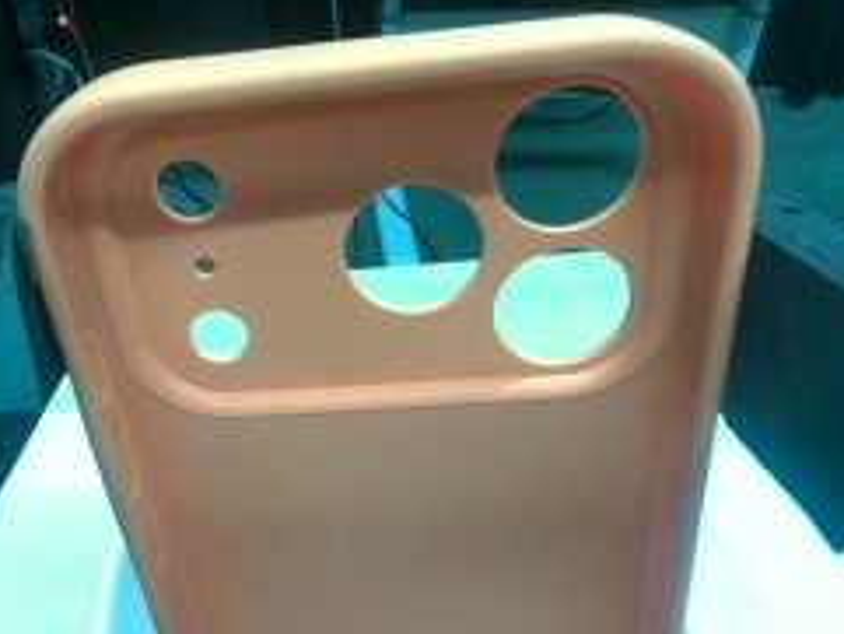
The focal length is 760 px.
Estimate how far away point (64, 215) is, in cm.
8.5
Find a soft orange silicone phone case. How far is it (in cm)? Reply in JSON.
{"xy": [393, 380], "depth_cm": 9.6}
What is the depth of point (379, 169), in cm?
8.6
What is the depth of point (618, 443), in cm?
9.5
